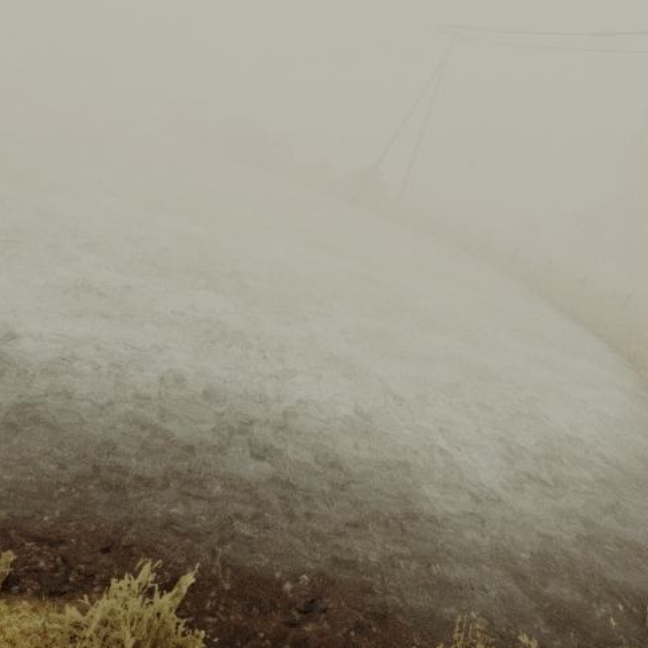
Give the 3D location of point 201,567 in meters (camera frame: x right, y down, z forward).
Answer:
(-0.89, 1.77, 3.01)

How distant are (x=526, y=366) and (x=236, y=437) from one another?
8335 mm

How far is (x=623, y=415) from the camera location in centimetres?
922

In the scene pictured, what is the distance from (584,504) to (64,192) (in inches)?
532

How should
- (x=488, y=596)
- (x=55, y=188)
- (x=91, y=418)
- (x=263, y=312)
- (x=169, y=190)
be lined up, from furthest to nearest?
(x=169, y=190) > (x=55, y=188) > (x=263, y=312) > (x=91, y=418) > (x=488, y=596)

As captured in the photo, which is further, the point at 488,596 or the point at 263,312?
the point at 263,312

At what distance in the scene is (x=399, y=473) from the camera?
16.1ft

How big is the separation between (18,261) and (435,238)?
2680 centimetres

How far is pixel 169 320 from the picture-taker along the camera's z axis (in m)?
6.59

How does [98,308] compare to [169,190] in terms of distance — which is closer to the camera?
[98,308]

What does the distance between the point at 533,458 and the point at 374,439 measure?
8.56 feet

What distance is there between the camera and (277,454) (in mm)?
4466

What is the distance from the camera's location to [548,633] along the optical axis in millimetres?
3514

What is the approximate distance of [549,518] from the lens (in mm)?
5012

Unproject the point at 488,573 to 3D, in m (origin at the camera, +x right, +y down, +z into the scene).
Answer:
(1.49, 2.29, 3.91)

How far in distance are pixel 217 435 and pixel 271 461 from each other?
2.07 ft

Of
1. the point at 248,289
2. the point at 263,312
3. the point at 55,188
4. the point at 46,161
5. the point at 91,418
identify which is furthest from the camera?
the point at 46,161

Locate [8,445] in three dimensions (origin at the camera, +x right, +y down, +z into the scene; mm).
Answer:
(-2629, 1012, 3413)

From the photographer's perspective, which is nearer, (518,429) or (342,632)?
(342,632)

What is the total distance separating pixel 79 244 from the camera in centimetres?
838
